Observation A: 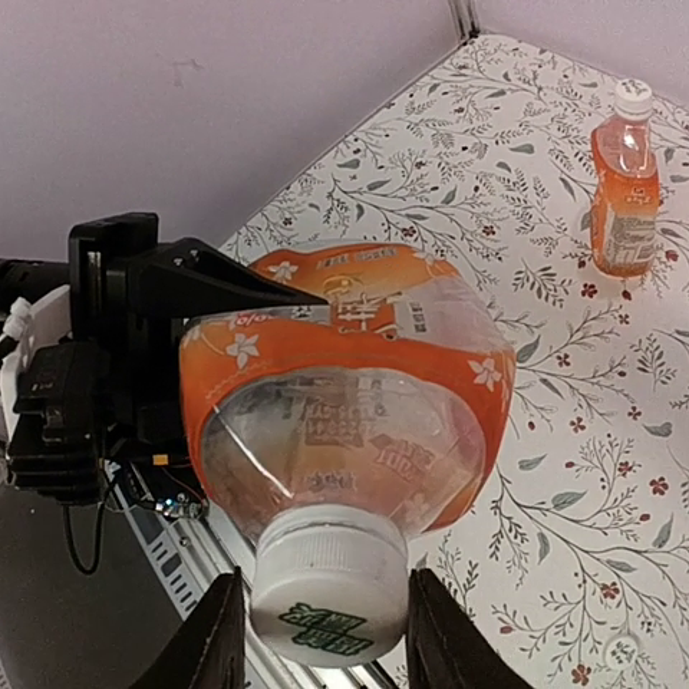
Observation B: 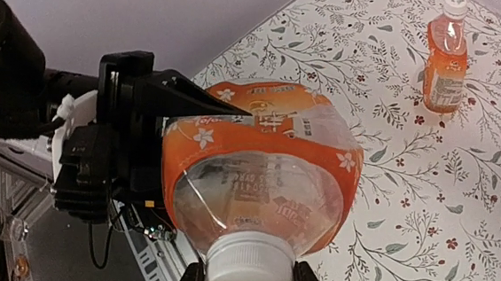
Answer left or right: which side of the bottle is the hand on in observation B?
left
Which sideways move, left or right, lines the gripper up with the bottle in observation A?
right
